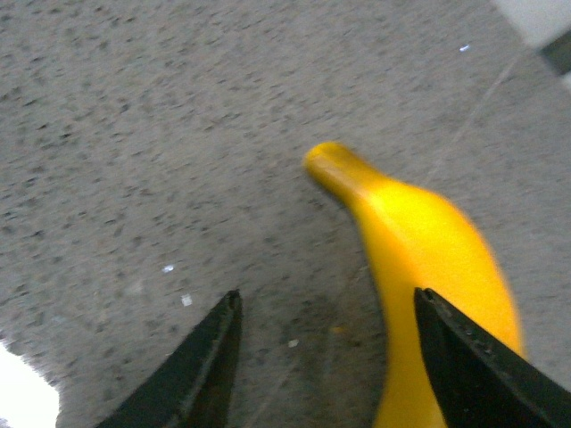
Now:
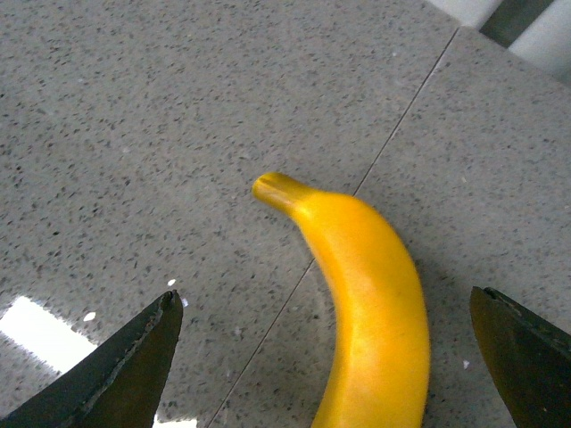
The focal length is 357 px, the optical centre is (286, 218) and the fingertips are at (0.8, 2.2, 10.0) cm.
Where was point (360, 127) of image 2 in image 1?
[425, 120]
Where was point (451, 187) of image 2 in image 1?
[507, 211]
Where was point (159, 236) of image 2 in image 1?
[161, 196]
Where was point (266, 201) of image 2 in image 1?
[316, 180]
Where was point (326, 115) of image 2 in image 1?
[389, 94]
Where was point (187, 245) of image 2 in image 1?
[201, 217]
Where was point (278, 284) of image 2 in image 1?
[316, 292]
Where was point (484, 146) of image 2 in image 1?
[539, 174]
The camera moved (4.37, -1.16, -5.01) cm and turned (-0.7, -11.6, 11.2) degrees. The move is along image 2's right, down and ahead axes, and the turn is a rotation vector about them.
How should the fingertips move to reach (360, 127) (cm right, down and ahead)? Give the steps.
In image 1: (425, 120)
Lens distortion: small
Without the rotation = (425, 120) rotated by (0.7, 11.6, -11.2) degrees = (491, 70)
Parallax in x = 491 − 360 = 131 px
Pixels from centre = 491 − 286 = 205 px
Depth = (focal length × move right − pixels from centre × move ahead) ÷ parallax = (357 × 4.37 − 205 × (-5.01)) ÷ 131 = (1560.09 − (-1027.05)) ÷ 131 = 2587.14 ÷ 131 = 19.7 cm
Right of the camera = (x − centre x) × depth ÷ focal length = (360 − 286) × 19.7 ÷ 357 = 4.1 cm
Down from the camera = (y − centre y) × depth ÷ focal length = (127 − 218) × 19.7 ÷ 357 = -5.0 cm
From the fingertips = (right, down, depth) − fingertips = (4.1, -5.0, 19.7) − (0.8, 2.2, 10.0) = (3.3, -7.2, 9.7) cm
Between the fingers? no
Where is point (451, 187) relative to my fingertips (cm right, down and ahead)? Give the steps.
In image 1: (507, 211)
Lens distortion: small
Without the rotation = (507, 211) rotated by (0.7, 11.6, -11.2) degrees = (616, 147)
Parallax in x = 616 − 451 = 165 px
Pixels from centre = 616 − 286 = 330 px
Depth = (focal length × move right − pixels from centre × move ahead) ÷ parallax = (357 × 4.37 − 330 × (-5.01)) ÷ 165 = (1560.09 − (-1653.3)) ÷ 165 = 3213.39 ÷ 165 = 19.5 cm
Right of the camera = (x − centre x) × depth ÷ focal length = (451 − 286) × 19.5 ÷ 357 = 9.0 cm
Down from the camera = (y − centre y) × depth ÷ focal length = (187 − 218) × 19.5 ÷ 357 = -1.7 cm
From the fingertips = (right, down, depth) − fingertips = (9.0, -1.7, 19.5) − (0.8, 2.2, 10.0) = (8.2, -3.9, 9.5) cm
Between the fingers? no
